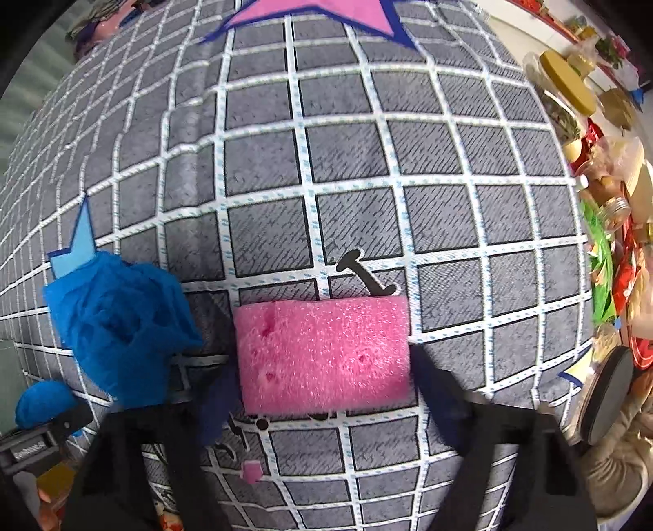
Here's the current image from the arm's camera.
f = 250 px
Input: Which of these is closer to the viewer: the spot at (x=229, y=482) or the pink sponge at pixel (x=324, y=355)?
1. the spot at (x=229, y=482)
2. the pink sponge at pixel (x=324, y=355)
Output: 2
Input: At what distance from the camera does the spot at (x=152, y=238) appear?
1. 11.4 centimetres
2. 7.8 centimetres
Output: 1
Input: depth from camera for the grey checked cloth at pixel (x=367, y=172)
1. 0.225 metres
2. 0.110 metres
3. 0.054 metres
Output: 2
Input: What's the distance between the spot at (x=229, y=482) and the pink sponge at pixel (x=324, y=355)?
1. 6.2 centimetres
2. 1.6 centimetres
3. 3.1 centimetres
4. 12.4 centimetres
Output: 4
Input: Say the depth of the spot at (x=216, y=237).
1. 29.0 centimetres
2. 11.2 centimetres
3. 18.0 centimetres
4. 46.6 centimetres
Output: 2
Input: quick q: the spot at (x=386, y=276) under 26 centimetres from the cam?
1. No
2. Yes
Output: 2
